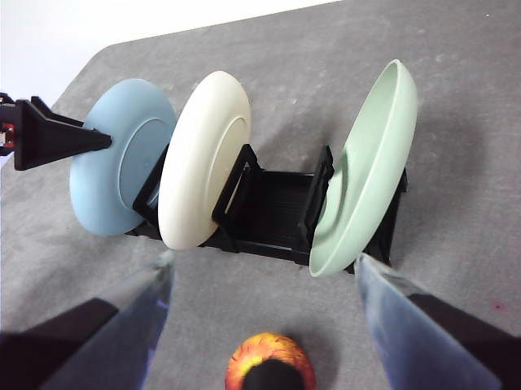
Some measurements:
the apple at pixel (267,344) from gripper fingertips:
198 millimeters
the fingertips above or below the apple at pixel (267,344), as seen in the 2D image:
above
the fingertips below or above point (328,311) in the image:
above
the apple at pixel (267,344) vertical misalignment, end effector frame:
154 millimeters down
